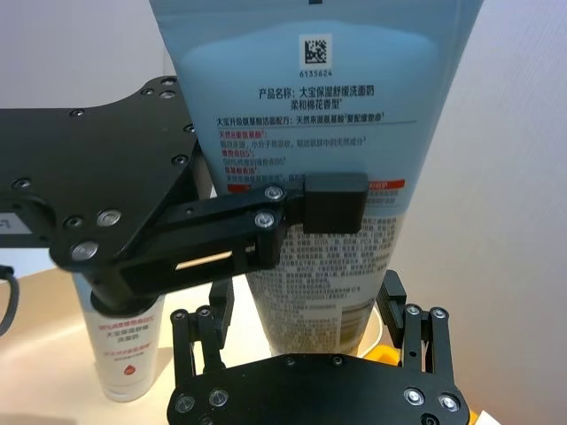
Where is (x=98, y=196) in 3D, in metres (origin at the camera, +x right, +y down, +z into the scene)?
(-0.048, -0.004, 0.088)

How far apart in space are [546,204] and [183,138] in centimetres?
26.8

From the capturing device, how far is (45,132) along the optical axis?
0.355 ft

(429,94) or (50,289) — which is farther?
(50,289)

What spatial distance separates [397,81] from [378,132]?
0.014 meters

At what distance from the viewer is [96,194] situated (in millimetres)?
89

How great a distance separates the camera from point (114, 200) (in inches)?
3.43

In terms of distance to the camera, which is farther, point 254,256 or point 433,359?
point 433,359

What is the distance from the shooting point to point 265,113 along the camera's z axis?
0.091m

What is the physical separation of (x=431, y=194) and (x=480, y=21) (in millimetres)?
141

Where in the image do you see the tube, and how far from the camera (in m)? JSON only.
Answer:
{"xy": [320, 115], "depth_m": 0.092}

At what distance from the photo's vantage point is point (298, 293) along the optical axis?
118mm

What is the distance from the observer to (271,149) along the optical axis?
0.327 ft

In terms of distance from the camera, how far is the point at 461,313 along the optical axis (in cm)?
31.7

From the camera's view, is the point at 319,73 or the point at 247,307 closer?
the point at 319,73

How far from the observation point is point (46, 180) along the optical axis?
0.093 m

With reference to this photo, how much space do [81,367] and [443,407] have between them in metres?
0.362

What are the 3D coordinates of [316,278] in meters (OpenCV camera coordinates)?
(0.010, 0.021, 0.112)
